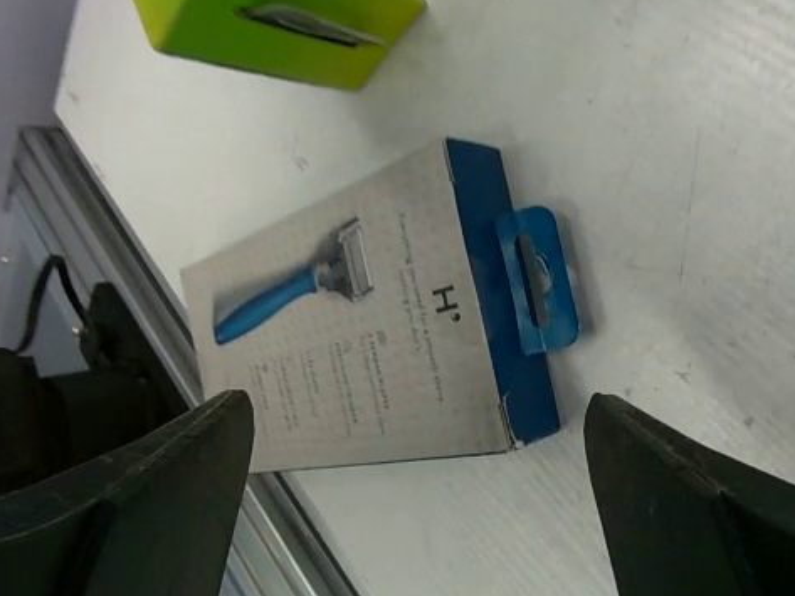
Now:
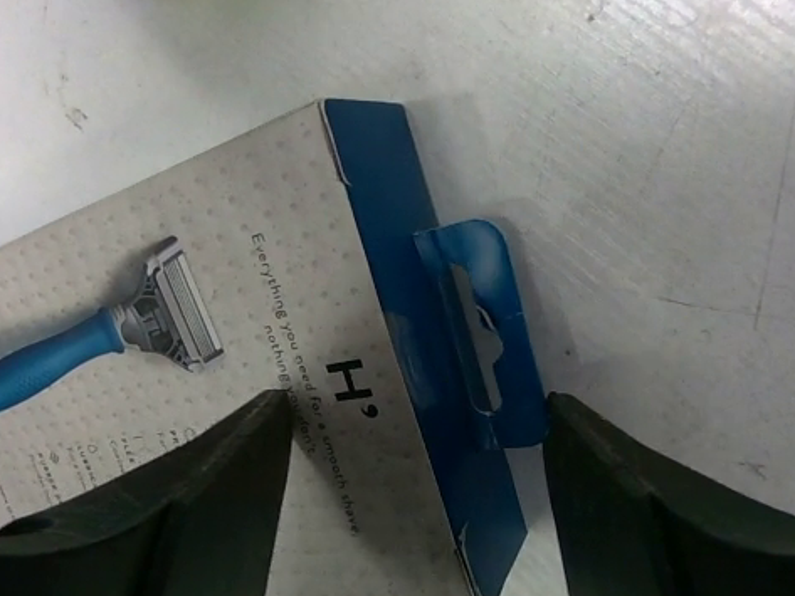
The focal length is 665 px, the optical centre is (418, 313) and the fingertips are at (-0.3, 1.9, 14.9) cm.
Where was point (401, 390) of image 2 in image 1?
[475, 303]
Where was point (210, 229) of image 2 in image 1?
[377, 212]
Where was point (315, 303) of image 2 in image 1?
[429, 253]
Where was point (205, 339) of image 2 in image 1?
[364, 281]
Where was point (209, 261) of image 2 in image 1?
[373, 231]
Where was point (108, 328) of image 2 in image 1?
[310, 277]
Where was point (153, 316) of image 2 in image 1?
[337, 268]
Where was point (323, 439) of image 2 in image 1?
[426, 339]
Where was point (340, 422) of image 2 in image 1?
[437, 327]
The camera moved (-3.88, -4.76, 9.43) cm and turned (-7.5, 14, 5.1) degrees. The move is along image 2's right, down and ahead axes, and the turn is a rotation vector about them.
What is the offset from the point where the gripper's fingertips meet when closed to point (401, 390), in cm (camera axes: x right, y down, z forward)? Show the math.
In image 1: (475, 303)
Lens distortion: small
Corrected for the turn = (475, 303) rotated by (7.5, -14, -5.1) degrees = (306, 217)
Parallax in y = 217 - 390 = -173 px
Pixels from centre = 217 - 313 = -96 px
Depth = (focal length × move down - pixels from centre × move ahead) / parallax = (665 × (-4.76) - (-96) × 9.43) / (-173) = (-3165.4 - (-905.28)) / (-173) = -2260.12 / (-173) = 13.1 cm
Right of the camera = (x - centre x) × depth / focal length = (401 - 418) × 13.1 / 665 = -0.3 cm
Down from the camera = (y - centre y) × depth / focal length = (390 - 313) × 13.1 / 665 = 1.5 cm
From the fingertips = (right, down, depth) - fingertips = (-0.3, 1.5, 13.1) - (-0.3, 1.9, 14.9) = (0.0, -0.4, -1.8) cm
Would the fingertips close on that exact spot? maybe
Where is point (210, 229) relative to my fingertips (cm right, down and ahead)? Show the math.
In image 1: (377, 212)
Lens distortion: small
Corrected for the turn = (377, 212) rotated by (7.5, -14, -5.1) degrees = (190, 125)
Parallax in y = 125 - 229 = -104 px
Pixels from centre = 125 - 313 = -188 px
Depth = (focal length × move down - pixels from centre × move ahead) / parallax = (665 × (-4.76) - (-188) × 9.43) / (-104) = (-3165.4 - (-1772.84)) / (-104) = -1392.56 / (-104) = 13.4 cm
Right of the camera = (x - centre x) × depth / focal length = (210 - 418) × 13.4 / 665 = -4.2 cm
Down from the camera = (y - centre y) × depth / focal length = (229 - 313) × 13.4 / 665 = -1.7 cm
From the fingertips = (right, down, depth) - fingertips = (-4.2, -1.7, 13.4) - (-0.3, 1.9, 14.9) = (-3.9, -3.6, -1.5) cm
Would the fingertips close on that exact spot? no
